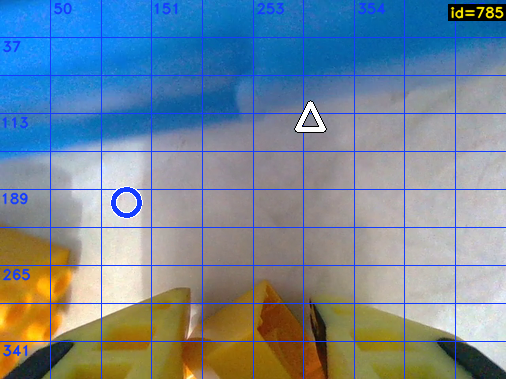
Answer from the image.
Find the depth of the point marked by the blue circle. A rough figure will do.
10 centimeters
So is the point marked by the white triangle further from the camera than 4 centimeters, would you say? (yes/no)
Yes
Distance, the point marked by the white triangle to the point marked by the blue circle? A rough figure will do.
6 centimeters
